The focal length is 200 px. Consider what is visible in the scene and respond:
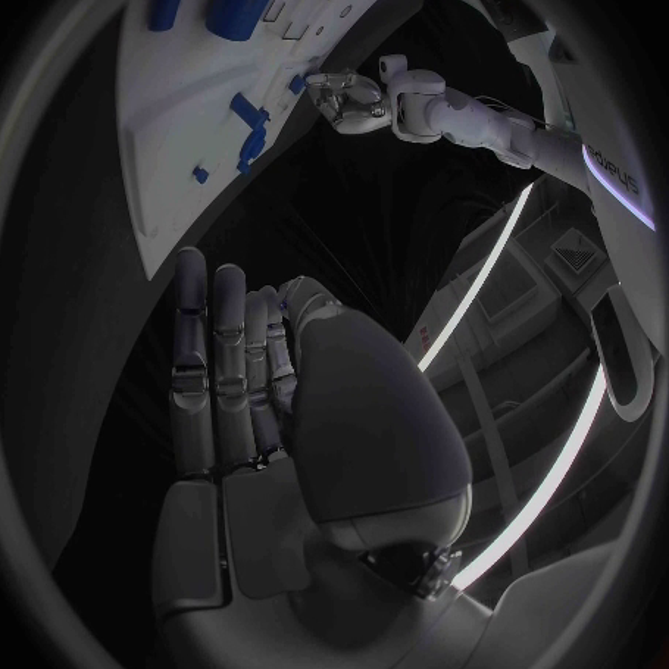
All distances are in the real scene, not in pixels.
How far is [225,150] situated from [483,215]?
151.3cm

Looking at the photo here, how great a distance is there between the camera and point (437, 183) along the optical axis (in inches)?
31.92

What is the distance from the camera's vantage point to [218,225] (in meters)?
0.382

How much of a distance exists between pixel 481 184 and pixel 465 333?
1413 mm

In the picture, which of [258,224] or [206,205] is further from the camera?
[258,224]

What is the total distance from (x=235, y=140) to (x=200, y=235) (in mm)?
203

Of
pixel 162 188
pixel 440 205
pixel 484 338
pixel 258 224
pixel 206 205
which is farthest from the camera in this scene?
pixel 484 338

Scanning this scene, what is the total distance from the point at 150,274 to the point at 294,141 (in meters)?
0.556

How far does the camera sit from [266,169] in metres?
0.442

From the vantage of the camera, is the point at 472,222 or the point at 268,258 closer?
the point at 268,258

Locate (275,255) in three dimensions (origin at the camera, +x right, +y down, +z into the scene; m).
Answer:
(-0.163, -0.179, 0.524)

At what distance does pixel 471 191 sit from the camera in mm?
915

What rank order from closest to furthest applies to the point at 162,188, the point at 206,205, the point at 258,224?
the point at 162,188
the point at 206,205
the point at 258,224

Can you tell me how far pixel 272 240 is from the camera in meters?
0.508

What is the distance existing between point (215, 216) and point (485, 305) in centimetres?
250.8

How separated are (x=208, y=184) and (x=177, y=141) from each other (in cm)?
15.1

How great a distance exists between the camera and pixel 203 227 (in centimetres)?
31.7

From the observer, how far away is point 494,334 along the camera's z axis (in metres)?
1.732

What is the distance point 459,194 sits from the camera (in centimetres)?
89.7

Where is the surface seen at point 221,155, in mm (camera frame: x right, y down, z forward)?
(-140, -183, 187)

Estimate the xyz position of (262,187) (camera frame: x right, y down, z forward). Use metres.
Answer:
(-0.185, -0.311, 0.447)

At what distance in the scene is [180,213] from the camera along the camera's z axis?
0.180 meters

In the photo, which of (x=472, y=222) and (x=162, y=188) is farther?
(x=472, y=222)
